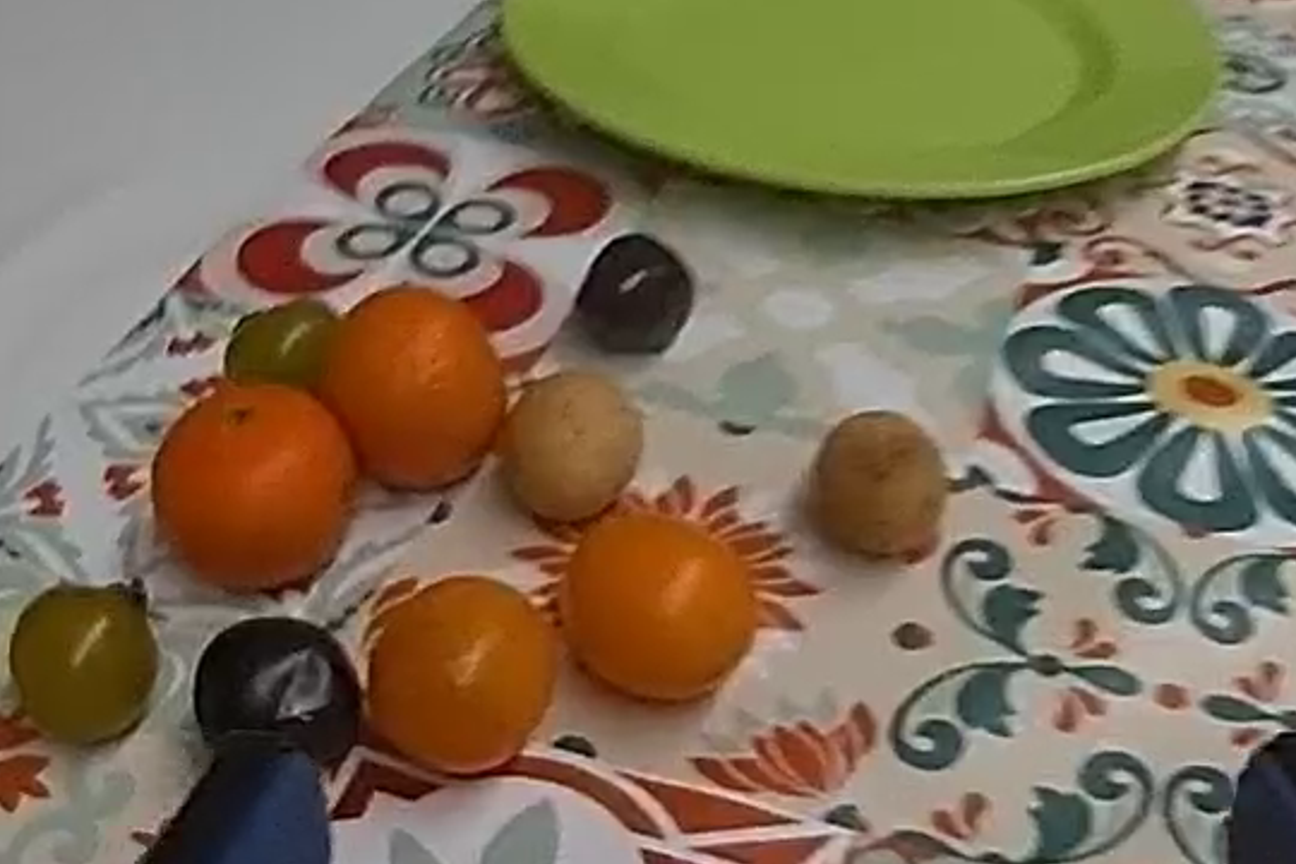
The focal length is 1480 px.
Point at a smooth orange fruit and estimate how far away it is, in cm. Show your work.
Position in the image: (459, 670)
Endpoints: (460, 577), (460, 771)
Apparent span = 771 - 577 = 194 px
Real span ≈ 3.2 cm
Distance = focal length * real span / apparent span = 1480 * 3.2 / 194 = 24.4 cm
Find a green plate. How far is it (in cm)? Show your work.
Position in the image: (790, 32)
Endpoints: (502, 9), (1217, 68)
Apparent span = sqrt((1217 - 502)^2 + (68 - 9)^2) = 717 px
Real span ≈ 21.7 cm
Distance = focal length * real span / apparent span = 1480 * 21.7 / 717 = 44.8 cm
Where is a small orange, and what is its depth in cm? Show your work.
Position in the image: (418, 390)
Endpoints: (363, 298), (467, 468)
Apparent span = sqrt((467 - 363)^2 + (468 - 298)^2) = 199 px
Real span ≈ 3.9 cm
Distance = focal length * real span / apparent span = 1480 * 3.9 / 199 = 29.0 cm
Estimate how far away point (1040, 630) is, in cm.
27.5
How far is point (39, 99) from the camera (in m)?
0.424
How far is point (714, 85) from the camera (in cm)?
42.9
